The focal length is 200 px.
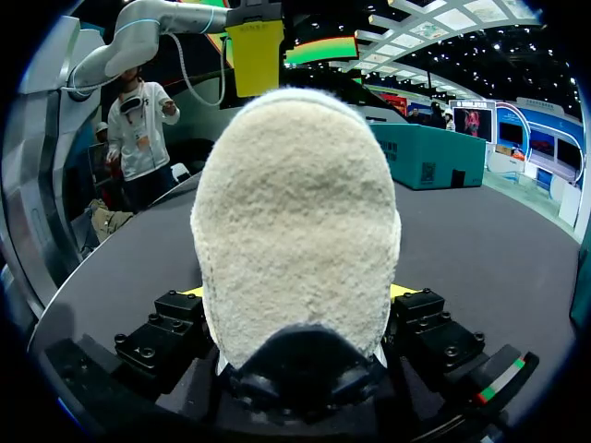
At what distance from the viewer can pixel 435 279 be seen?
137mm

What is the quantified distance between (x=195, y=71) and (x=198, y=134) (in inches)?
48.41

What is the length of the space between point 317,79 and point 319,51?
393.2 cm

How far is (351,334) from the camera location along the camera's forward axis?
0.05 metres

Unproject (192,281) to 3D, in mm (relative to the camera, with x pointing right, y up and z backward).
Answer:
(-102, -66, -159)

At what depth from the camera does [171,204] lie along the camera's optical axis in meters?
0.38

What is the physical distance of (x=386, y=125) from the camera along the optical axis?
433 mm

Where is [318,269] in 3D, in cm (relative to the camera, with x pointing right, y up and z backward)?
(0.5, -1.6, -5.3)

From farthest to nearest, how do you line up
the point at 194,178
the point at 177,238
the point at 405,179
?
1. the point at 194,178
2. the point at 405,179
3. the point at 177,238

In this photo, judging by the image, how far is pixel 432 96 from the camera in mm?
4808

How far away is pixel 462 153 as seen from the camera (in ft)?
1.11

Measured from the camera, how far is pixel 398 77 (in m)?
4.83

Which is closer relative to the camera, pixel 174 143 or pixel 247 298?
pixel 247 298

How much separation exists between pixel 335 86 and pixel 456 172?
8.059 feet

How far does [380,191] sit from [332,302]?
0.120 feet

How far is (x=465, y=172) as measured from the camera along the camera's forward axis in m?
0.36

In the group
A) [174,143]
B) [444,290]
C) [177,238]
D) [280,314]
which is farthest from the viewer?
[174,143]

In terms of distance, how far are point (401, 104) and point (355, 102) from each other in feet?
13.07

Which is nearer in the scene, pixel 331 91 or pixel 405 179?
pixel 405 179

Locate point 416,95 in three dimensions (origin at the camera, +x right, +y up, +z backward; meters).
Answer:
(3.996, 4.018, -4.970)

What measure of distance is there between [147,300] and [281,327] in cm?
16.3

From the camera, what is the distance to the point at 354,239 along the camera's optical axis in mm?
55
